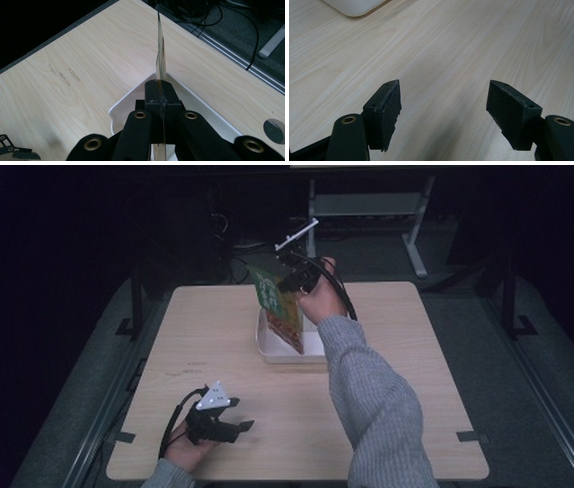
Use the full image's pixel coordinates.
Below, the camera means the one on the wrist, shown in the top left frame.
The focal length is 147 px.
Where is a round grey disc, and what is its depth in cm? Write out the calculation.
Location: (275, 131)
Endpoints: (274, 119), (274, 142)
Span in pixels = 142 - 119 = 23 px
True span ~ 4.7 cm
Depth = focal length * true span / span in pixels = 147 * 4.7 / 23 = 30.0 cm
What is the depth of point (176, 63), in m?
0.371
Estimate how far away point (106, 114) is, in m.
0.323
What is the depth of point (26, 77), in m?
0.375
